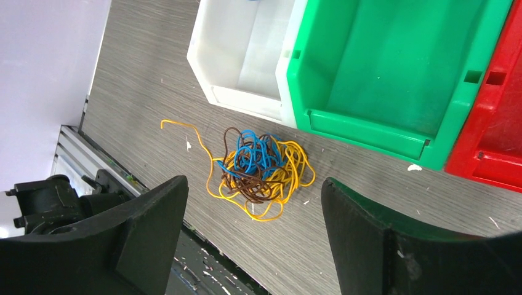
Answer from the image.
with the green bin @ 392,55 as reference, is the red bin @ 484,161 up or down in the image
down

Is the red bin @ 484,161 down or up from the white bin @ 245,30 as it appears in the image?
down

Looking at this image, is the white bin @ 245,30 placed to the right or the left of the red bin @ 484,161?
left

Compared to the green bin @ 392,55, does the red bin @ 484,161 lie to the left or the right in this wrist-camera image?
right

Would the fingertips move past the red bin @ 484,161 with the gripper advancing 3.6 cm?
yes

To get the red bin @ 484,161 over to the white bin @ 245,30, would it have to move closer to the camera or farther from the camera?
farther

